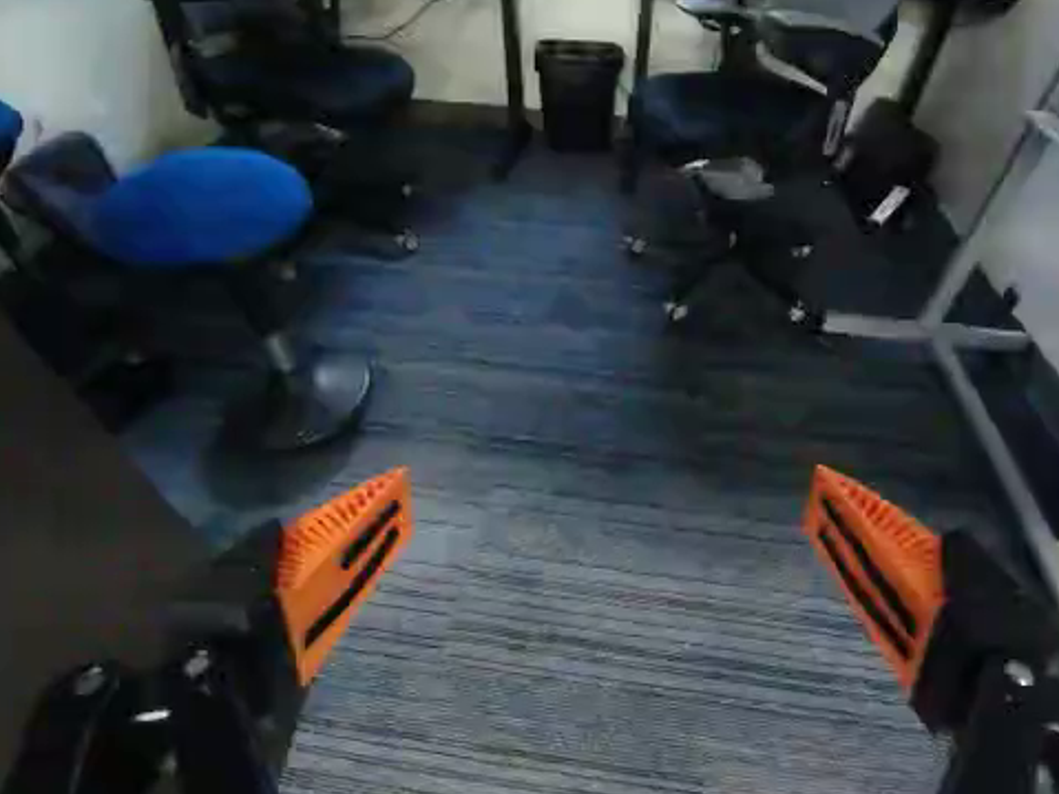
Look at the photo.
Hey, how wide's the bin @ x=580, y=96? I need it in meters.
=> ~0.314 m
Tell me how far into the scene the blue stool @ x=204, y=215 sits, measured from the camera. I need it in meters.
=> ~0.811 m
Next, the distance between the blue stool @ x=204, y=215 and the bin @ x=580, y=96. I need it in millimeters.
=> ~1770 mm
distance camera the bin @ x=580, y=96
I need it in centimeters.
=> ~223.8 cm
